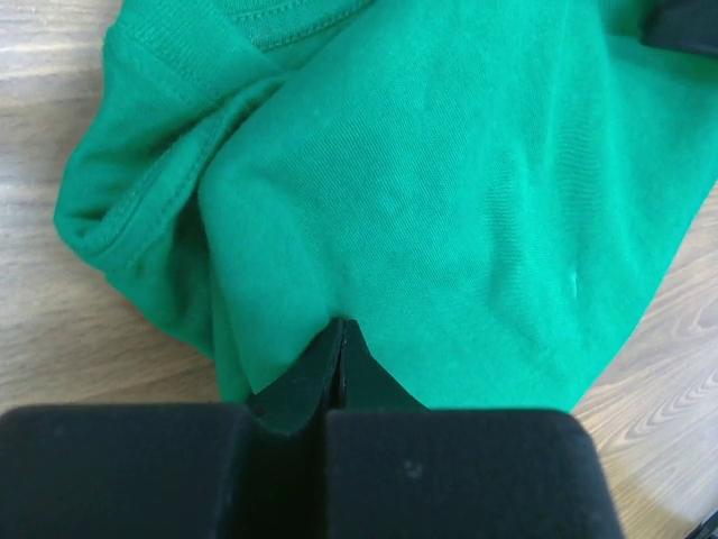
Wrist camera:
distance from camera to point (155, 209):
10.2 centimetres
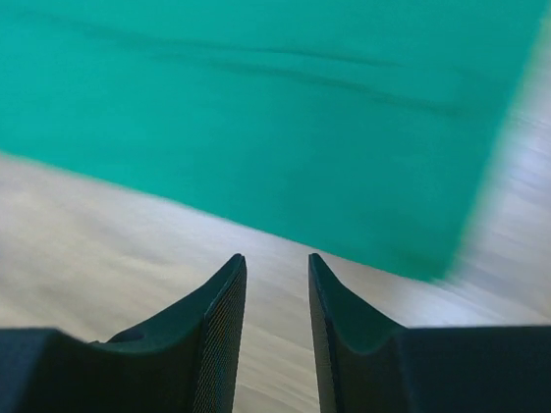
distance from camera to point (390, 38):
18.7 centimetres
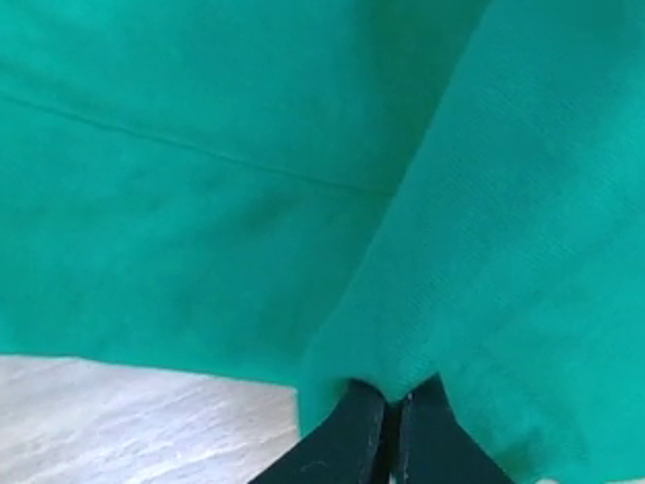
distance from camera to point (178, 365):
23.4 centimetres
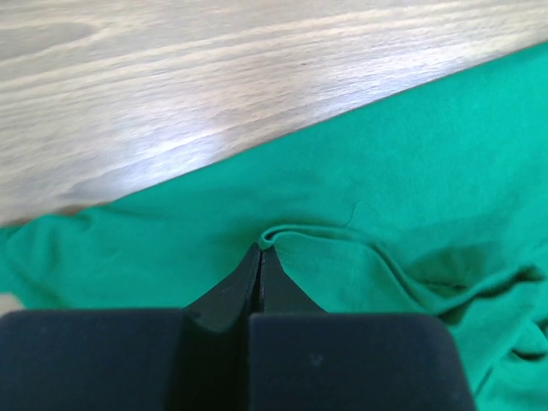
distance from camera to point (72, 214):
16.9 centimetres
